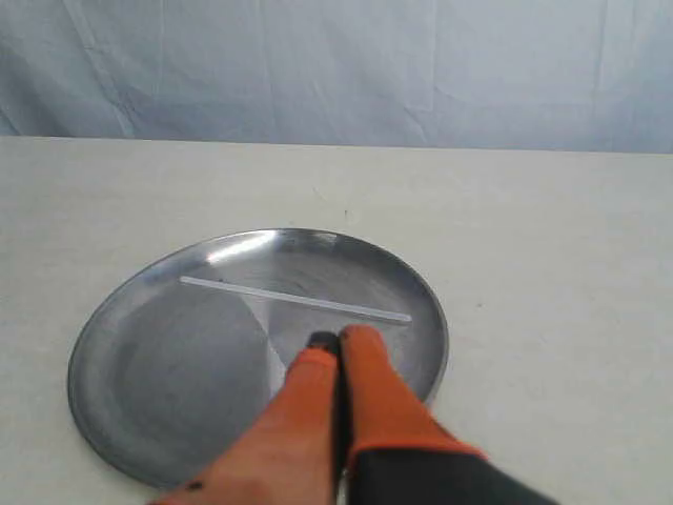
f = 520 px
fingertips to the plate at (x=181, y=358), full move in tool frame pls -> 10.8 centimetres to the left, 13.7 centimetres down, 21.4 centimetres forward.
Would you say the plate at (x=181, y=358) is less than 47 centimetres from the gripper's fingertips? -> Yes.
